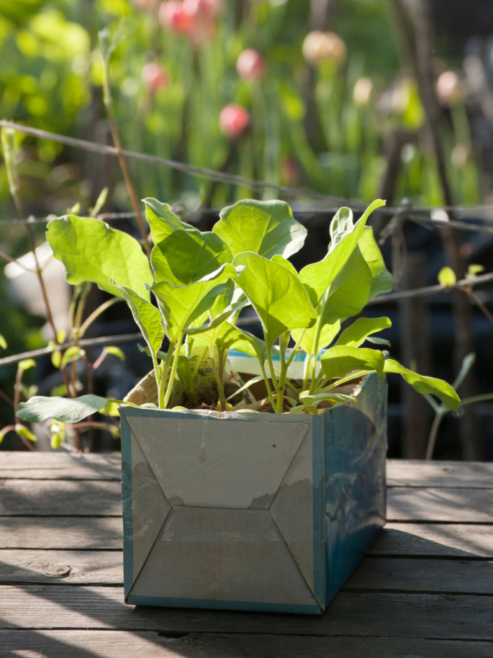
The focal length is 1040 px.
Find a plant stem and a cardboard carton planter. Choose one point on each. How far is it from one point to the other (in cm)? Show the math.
Plant stem: at (172, 371), depth ~ 51.5 cm
Cardboard carton planter: at (250, 504), depth ~ 50.3 cm
Difference across the image ~ 7.5 cm
Depth difference = 51.5 - 50.3 = 1.2 cm
Straight-line distance = sqrt(difference across the image**2 + depth difference**2) = sqrt(7.5**2 + 1.2**2) = 7.6 cm
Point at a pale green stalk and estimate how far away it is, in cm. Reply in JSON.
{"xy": [165, 374], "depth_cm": 51.7}
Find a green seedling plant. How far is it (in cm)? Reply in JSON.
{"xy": [218, 294], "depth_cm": 48.3}
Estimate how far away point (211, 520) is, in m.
0.506
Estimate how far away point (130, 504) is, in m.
0.513
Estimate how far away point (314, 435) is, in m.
0.495
